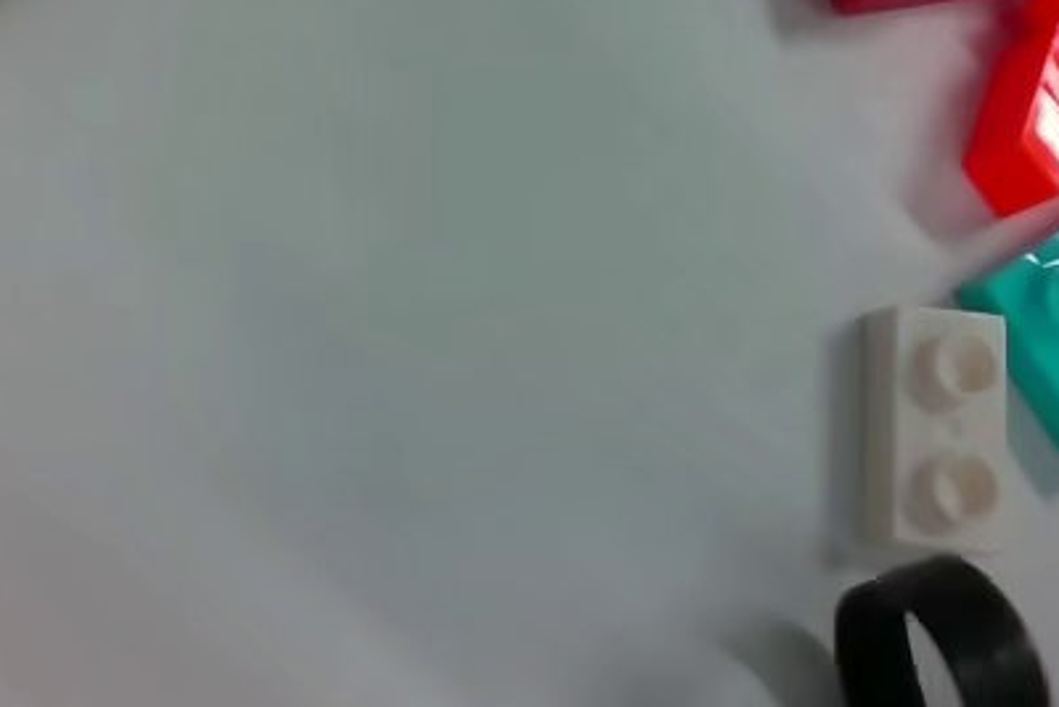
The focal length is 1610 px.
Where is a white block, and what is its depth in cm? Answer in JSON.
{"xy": [930, 424], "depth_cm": 21.3}
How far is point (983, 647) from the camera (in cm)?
18.5
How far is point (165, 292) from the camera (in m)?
0.21
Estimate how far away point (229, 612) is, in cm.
20.1
